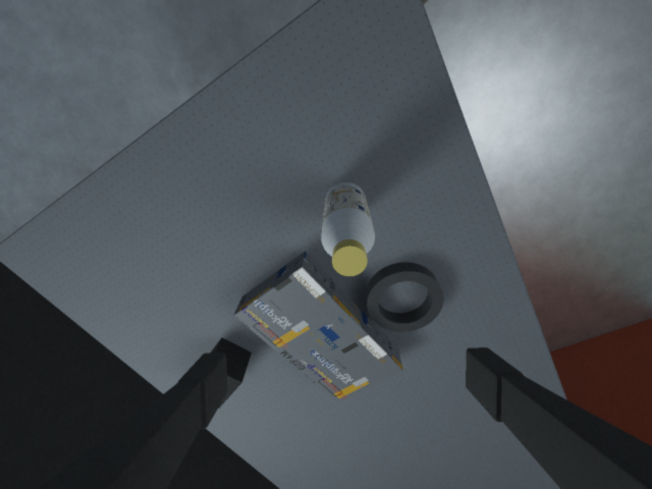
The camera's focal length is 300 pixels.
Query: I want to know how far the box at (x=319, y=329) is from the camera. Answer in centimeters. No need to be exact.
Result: 44 cm.
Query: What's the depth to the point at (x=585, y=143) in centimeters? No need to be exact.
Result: 99 cm.
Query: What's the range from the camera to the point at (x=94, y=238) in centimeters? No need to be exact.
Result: 43 cm.
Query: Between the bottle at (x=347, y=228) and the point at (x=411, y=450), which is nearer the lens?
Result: The bottle at (x=347, y=228).
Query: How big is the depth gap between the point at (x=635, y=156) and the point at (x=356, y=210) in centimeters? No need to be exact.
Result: 70 cm.
